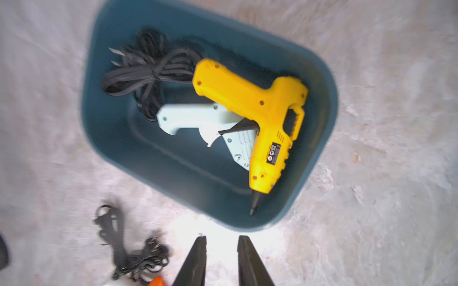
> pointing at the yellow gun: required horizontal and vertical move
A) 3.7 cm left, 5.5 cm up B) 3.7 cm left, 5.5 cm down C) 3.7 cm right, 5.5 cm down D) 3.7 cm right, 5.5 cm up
D) 3.7 cm right, 5.5 cm up
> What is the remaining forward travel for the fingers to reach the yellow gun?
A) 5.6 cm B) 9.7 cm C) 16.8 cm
B) 9.7 cm
